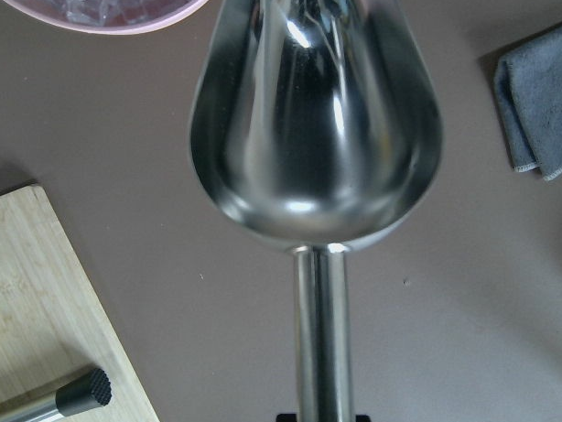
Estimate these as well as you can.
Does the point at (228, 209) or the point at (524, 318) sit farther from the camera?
Comparing the point at (228, 209) with the point at (524, 318), the object at greater depth is the point at (524, 318).
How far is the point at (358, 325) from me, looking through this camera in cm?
The camera sees the point at (358, 325) at a depth of 41.9cm.
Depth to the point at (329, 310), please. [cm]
Relative to the camera, the point at (329, 310) sits at a depth of 11.4cm.
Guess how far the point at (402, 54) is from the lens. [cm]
Relative to the camera, the point at (402, 54) sits at a depth of 17.3cm.
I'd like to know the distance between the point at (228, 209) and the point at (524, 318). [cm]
The distance from the point at (228, 209) to the point at (524, 318) is 41.4cm.
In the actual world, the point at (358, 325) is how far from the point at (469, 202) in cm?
The vector from the point at (358, 325) to the point at (469, 202) has a length of 16.1cm.
